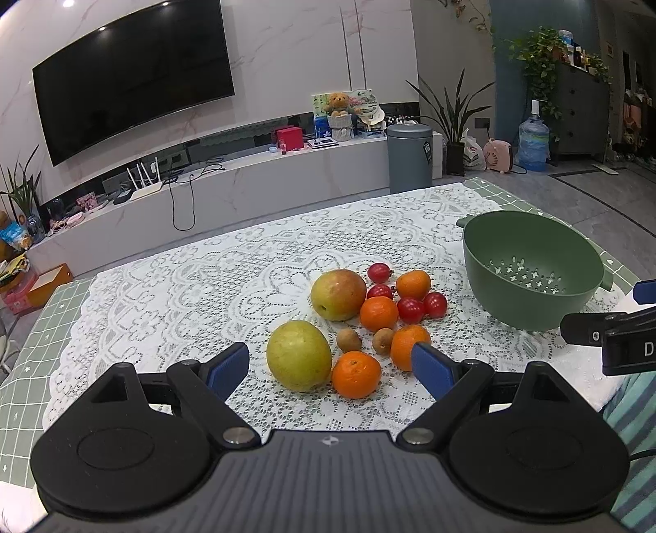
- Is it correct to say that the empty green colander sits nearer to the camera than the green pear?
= no
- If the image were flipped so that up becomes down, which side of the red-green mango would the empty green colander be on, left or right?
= right
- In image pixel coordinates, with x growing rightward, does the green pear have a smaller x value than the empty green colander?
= yes
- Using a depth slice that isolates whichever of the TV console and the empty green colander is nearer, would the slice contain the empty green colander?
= yes
